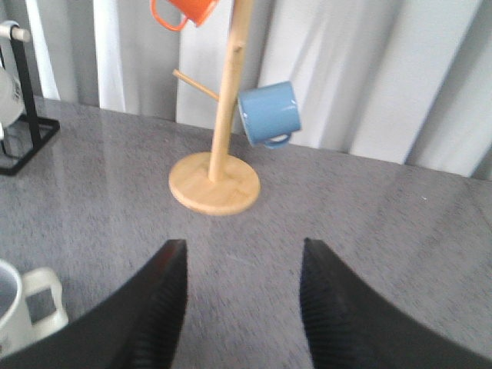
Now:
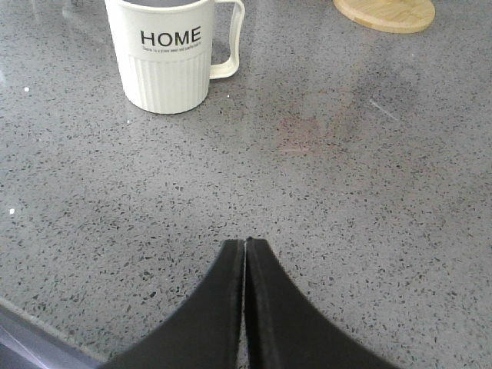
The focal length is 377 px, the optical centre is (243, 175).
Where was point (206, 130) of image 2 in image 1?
out of view
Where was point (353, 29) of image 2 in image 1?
[190, 219]
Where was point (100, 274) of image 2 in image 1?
out of view
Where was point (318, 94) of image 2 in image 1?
hidden
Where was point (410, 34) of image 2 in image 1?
[242, 212]
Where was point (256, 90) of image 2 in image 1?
hidden
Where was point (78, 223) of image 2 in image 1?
out of view
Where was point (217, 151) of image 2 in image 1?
out of view
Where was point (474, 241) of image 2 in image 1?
out of view
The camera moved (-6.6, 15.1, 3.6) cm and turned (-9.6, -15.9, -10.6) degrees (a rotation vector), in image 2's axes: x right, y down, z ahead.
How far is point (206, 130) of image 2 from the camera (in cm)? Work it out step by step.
Match in image 1: out of view, so can't triangulate
Depth by eye ≈ 32.2 cm
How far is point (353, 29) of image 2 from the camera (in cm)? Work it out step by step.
Match in image 1: (190, 219)
Lens distortion: small
Corrected for the turn = (190, 219) rotated by (9.6, 15.9, 10.6) degrees = (294, 155)
Disparity in y = 155 − 29 = 126 px
Pixels from centre = 155 − 175 = -20 px
Depth = (focal length × move down − pixels from centre × move ahead) / disparity = (377 × 15.1 − (-20) × 3.6) / 126 = (5692.7 − (-72)) / 126 = 5764.7 / 126 = 45.8 cm
